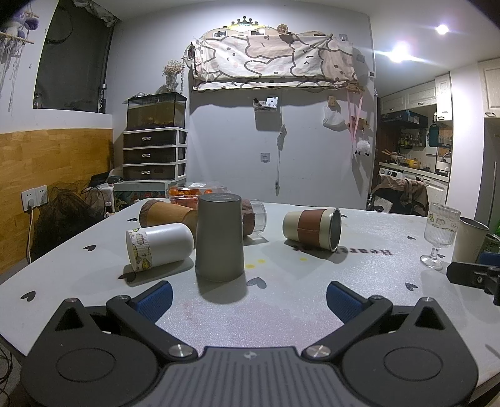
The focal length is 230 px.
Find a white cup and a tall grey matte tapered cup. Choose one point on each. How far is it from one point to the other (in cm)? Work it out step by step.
White cup: at (153, 246), depth ≈ 31.3 cm
Tall grey matte tapered cup: at (219, 229), depth ≈ 30.6 cm
Difference in the image plane ≈ 10.1 cm
Depth difference = 31.3 − 30.6 = 0.7 cm
Total distance = √(difference in the image plane² + depth difference²) = √(10.1² + 0.7²) = 10.1 cm
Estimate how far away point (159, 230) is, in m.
0.329
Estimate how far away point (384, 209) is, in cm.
125.5
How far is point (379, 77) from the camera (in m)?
2.016
